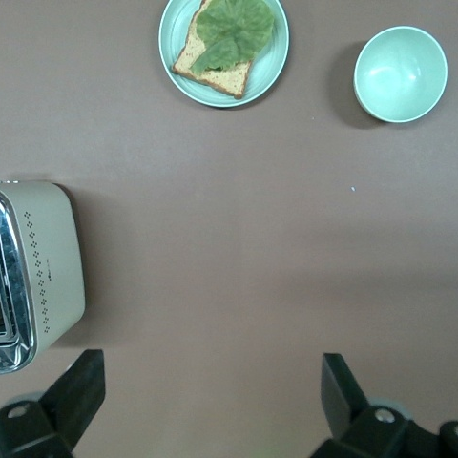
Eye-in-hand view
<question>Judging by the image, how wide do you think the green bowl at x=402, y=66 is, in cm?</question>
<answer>13.4 cm.</answer>
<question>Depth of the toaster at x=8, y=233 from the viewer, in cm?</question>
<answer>45.6 cm.</answer>
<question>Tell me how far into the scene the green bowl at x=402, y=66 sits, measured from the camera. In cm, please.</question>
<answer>57.7 cm.</answer>
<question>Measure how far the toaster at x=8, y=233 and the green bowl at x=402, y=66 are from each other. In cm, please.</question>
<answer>61.6 cm.</answer>
